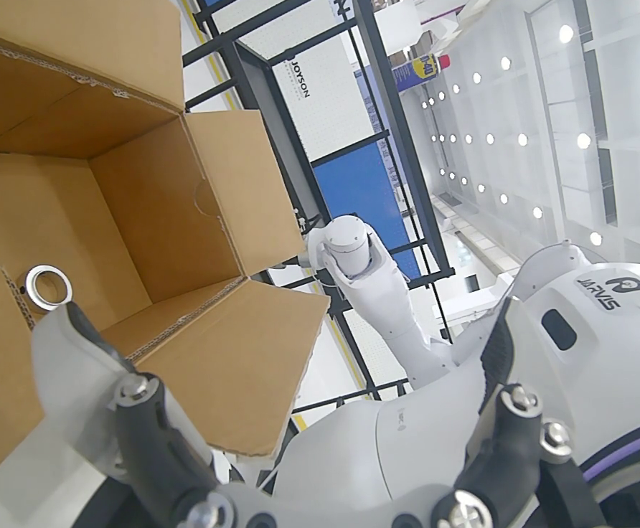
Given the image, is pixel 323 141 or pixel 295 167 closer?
pixel 295 167

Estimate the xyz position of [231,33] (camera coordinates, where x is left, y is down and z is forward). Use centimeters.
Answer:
(21.2, -55.3, 85.2)

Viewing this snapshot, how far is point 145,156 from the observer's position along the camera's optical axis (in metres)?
0.477

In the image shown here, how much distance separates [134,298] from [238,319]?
21.7 centimetres

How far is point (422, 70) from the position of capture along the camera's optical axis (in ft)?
3.027

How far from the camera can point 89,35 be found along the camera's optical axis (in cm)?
30.0

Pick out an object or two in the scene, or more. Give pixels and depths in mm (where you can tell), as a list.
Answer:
- ring (47, 285)
- box (137, 190): 487 mm

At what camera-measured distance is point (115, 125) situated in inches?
16.61

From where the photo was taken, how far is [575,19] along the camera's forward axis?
3985 mm

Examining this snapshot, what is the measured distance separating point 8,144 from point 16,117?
0.184 ft

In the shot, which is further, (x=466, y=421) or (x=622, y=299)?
(x=466, y=421)

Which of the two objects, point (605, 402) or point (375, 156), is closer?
point (605, 402)

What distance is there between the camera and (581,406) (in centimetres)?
28.4

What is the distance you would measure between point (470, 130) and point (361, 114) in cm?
419.9

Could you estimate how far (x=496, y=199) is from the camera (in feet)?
20.247

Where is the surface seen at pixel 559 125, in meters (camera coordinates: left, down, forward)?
(-3.403, -1.990, 4.714)

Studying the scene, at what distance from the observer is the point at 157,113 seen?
16.83 inches

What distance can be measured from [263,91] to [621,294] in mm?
1022
